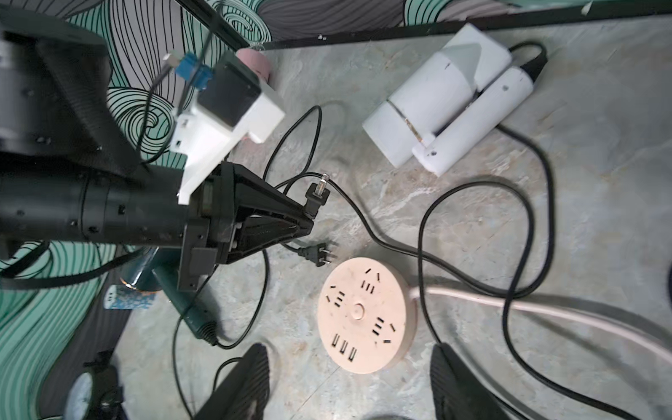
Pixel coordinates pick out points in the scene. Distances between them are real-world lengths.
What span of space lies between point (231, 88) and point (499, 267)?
26.8cm

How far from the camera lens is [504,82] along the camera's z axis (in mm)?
273

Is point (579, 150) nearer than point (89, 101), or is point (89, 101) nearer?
point (89, 101)

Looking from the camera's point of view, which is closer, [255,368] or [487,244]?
[255,368]

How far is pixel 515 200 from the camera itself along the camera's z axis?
27.5 centimetres

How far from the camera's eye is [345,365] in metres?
0.299

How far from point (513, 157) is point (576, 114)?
6.5 centimetres

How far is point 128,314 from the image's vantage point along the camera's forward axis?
0.661 meters

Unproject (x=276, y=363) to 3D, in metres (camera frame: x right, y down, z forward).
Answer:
(-0.077, 0.187, 0.381)

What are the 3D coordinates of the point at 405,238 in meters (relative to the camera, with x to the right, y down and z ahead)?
(0.082, 0.030, 0.327)

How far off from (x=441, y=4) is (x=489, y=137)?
206mm

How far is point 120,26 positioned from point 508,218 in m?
0.709

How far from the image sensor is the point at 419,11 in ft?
1.313

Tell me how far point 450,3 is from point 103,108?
16.17 inches

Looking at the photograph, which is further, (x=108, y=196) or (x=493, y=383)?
(x=493, y=383)

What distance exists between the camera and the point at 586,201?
245mm

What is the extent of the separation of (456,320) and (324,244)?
0.572 feet

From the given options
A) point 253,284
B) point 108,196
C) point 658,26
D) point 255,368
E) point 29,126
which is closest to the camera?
point 255,368

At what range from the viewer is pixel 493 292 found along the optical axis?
10.37 inches

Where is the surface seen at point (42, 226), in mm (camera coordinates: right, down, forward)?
(-175, 9, 175)

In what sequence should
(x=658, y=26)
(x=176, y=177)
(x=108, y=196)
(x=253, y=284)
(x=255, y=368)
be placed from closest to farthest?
(x=255, y=368) → (x=108, y=196) → (x=176, y=177) → (x=658, y=26) → (x=253, y=284)

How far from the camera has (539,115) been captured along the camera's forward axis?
28.3cm

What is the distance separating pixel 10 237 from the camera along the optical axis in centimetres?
17.2
